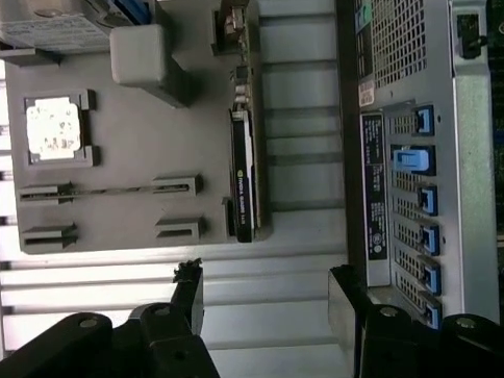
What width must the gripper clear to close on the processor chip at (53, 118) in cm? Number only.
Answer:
4.4
